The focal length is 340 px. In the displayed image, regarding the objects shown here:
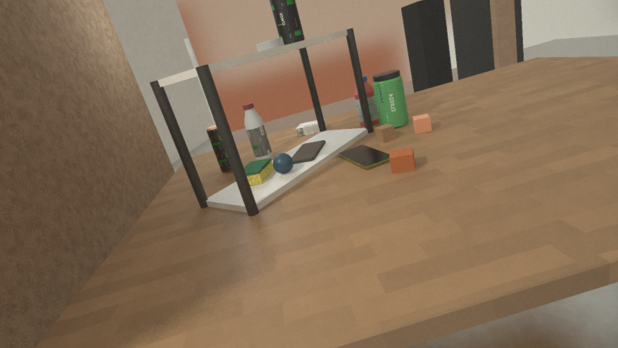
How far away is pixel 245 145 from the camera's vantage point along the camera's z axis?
1.25 m

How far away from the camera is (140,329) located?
424 millimetres

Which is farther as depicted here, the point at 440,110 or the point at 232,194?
the point at 440,110

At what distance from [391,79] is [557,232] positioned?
59.8 centimetres

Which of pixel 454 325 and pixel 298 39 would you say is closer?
pixel 454 325

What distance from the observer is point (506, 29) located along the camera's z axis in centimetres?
231.4

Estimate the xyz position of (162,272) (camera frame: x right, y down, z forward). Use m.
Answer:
(-0.231, 0.156, 0.539)

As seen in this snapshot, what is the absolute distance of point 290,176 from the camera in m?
0.76

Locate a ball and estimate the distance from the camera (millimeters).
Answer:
[283, 163], 761 millimeters

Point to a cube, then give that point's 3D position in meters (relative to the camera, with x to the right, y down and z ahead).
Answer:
(385,133), at (0.188, -0.100, 0.847)

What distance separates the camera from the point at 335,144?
90.3cm

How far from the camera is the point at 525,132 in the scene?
0.68 metres

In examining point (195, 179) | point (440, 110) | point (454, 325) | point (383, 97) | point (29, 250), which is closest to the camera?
point (454, 325)

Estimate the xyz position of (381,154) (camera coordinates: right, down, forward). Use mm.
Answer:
(159, -43, 758)

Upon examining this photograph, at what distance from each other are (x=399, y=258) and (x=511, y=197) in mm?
196

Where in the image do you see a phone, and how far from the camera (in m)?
(307, 151), 0.878 m

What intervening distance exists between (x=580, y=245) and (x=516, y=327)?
783mm

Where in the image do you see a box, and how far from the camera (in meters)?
(307, 128), 1.130 meters

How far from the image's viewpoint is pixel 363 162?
0.74 metres

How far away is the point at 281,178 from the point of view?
766 mm

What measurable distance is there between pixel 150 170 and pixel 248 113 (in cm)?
41.7
